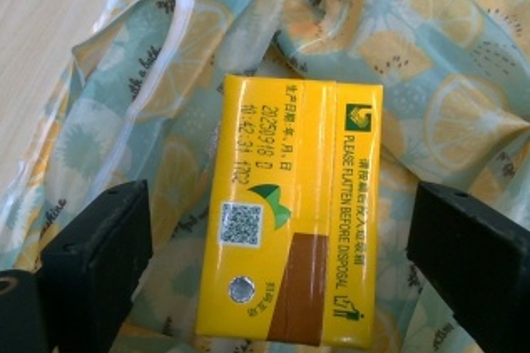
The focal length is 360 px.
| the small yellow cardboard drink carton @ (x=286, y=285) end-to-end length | 6.2 centimeters |
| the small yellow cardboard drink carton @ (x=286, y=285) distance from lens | 8.2 centimeters |
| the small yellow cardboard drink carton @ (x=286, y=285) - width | 3.8 centimeters |
